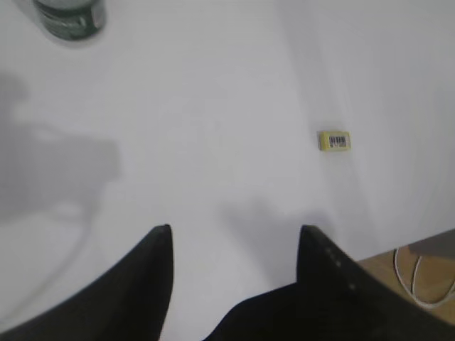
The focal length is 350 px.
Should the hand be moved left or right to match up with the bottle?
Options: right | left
left

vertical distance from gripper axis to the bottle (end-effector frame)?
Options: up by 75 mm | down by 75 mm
up by 75 mm

